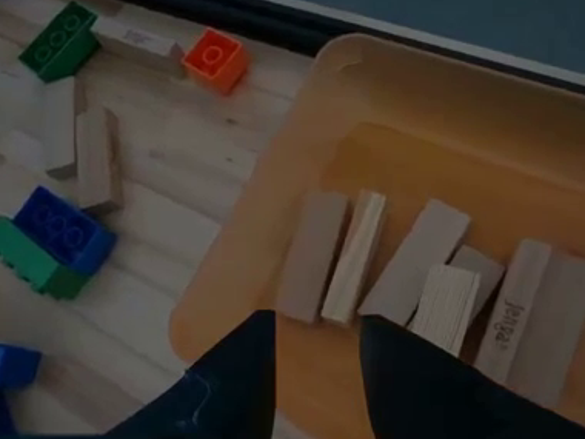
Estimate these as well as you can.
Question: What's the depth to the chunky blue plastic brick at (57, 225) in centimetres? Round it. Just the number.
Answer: 32

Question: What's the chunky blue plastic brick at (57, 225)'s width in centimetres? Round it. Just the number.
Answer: 3

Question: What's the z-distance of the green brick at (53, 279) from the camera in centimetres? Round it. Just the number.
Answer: 30

